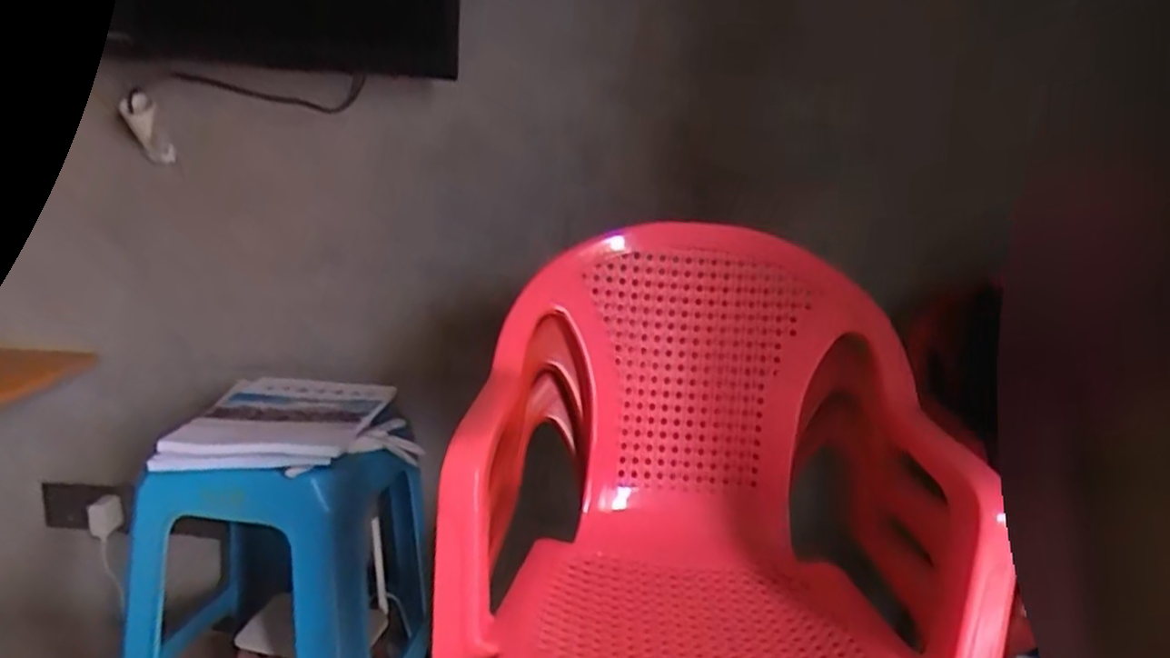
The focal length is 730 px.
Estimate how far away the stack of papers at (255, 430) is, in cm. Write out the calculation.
Endpoints: (147, 469), (395, 389)
Actual size ≈ 36.2 cm
Size in the image = sqrt((395 - 147)^2 + (469 - 389)^2) = 261 px
Depth = focal length * actual size / size in the image = 730 * 36.2 / 261 = 101.2 cm
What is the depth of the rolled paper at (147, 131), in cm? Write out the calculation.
Endpoints: (129, 92), (173, 163)
Actual size ≈ 13.0 cm
Size in the image = sqrt((173 - 129)^2 + (163 - 92)^2) = 84 px
Depth = focal length * actual size / size in the image = 730 * 13.0 / 84 = 113.0 cm
